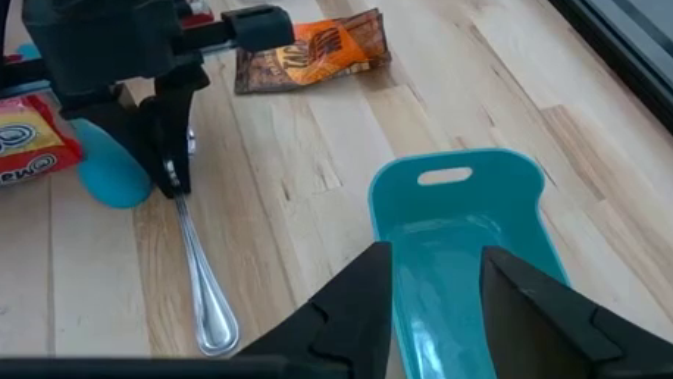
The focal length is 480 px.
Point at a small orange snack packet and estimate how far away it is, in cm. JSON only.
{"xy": [340, 47], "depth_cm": 37.7}
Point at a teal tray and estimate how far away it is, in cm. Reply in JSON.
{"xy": [441, 219], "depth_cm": 31.2}
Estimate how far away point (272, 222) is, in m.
0.304
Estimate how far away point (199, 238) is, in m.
0.292
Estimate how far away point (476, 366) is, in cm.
26.6
